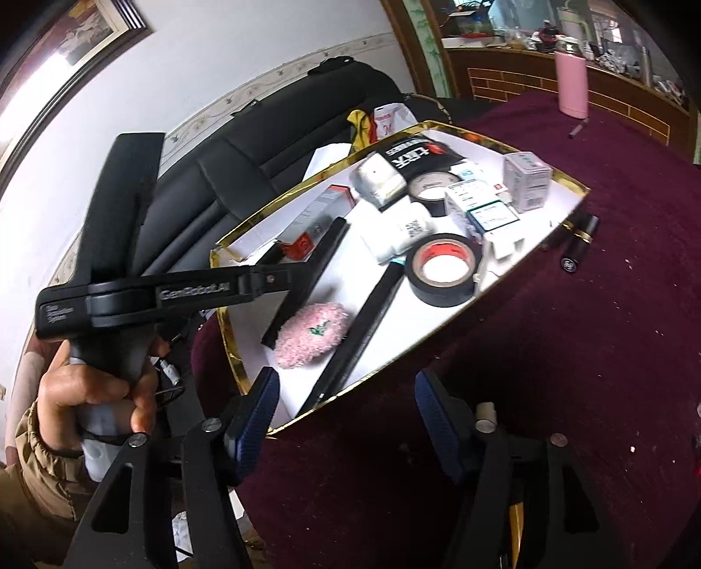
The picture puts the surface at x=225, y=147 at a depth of 83 cm.
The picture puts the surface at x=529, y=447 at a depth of 6 cm.
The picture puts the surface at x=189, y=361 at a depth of 77 cm.
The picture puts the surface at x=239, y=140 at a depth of 85 cm.
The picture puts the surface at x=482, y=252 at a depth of 18 cm.
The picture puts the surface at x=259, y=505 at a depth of 14 cm.
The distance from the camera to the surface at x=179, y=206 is 80 cm.
